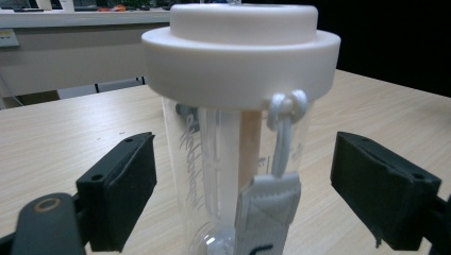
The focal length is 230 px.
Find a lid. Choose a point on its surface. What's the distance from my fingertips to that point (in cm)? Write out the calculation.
Where the fingertips would meet: pixel (245, 143), depth ≈ 11.4 cm
Lid: pixel (237, 53), depth ≈ 6.9 cm
Forward = object depth − fingertip depth = 6.9 − 11.4 = -4.5 cm
Right of the fingertips ≈ -0.6 cm
Down from the fingertips ≈ -3.0 cm
Straight-line distance = √(forward² + right² + down²) = √((-4.5)² + (-0.6)² + (-3.0)²) = 5.4 cm
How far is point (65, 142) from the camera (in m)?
0.326
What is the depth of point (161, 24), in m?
1.632
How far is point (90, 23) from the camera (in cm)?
138.2
